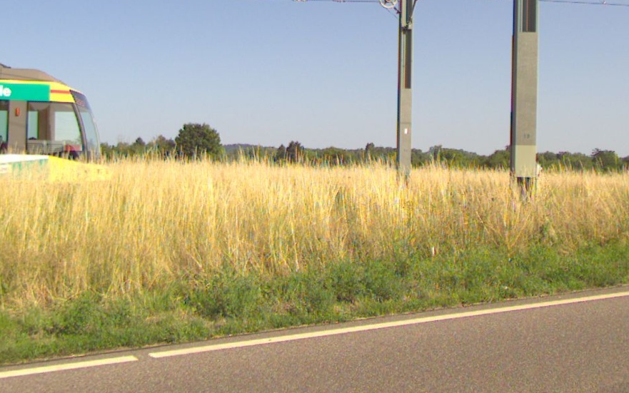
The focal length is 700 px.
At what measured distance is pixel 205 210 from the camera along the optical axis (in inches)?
313

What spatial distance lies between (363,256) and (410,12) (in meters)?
15.4

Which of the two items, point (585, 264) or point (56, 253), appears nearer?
point (56, 253)

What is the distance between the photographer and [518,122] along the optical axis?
1265cm

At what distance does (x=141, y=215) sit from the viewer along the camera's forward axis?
840 cm

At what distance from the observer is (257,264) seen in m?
7.97

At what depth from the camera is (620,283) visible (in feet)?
27.1

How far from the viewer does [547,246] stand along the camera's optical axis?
32.0 ft

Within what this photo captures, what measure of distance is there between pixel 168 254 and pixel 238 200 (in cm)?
188

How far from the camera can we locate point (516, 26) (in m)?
12.7

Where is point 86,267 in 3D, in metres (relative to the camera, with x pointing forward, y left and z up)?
(7.22, 2.36, -0.70)

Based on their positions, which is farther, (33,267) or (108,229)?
(108,229)

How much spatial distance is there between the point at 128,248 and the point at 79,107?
42.0ft

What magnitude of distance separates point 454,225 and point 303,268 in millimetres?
2947

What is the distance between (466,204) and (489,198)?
389mm

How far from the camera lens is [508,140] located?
1280 cm

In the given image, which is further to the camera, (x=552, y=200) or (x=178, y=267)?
(x=552, y=200)

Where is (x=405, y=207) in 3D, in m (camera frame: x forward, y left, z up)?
(9.49, -1.22, -0.13)

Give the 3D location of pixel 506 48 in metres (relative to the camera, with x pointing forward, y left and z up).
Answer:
(12.82, -3.49, 2.61)

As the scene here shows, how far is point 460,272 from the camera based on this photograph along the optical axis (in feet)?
26.2

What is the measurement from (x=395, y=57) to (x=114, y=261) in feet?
52.8

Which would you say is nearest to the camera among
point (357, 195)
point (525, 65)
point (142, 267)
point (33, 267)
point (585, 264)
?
point (33, 267)

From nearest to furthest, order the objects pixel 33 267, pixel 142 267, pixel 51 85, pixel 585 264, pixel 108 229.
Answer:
pixel 33 267 < pixel 142 267 < pixel 108 229 < pixel 585 264 < pixel 51 85
